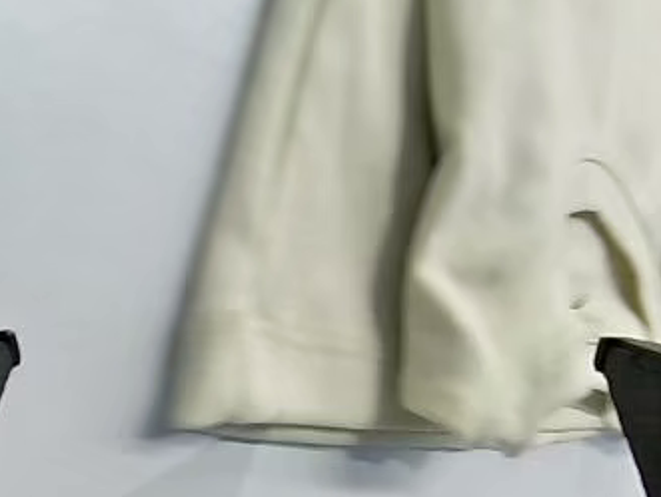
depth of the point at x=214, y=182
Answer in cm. Roughly 12.9 centimetres.
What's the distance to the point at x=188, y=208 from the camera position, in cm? Roughly 12.6 centimetres.
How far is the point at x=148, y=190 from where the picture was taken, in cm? Roughly 12.1 centimetres.
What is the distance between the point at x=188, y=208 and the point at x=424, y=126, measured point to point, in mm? Roughly 66 millimetres.
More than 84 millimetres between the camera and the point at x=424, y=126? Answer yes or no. Yes.
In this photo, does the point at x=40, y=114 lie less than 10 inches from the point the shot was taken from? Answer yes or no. Yes.
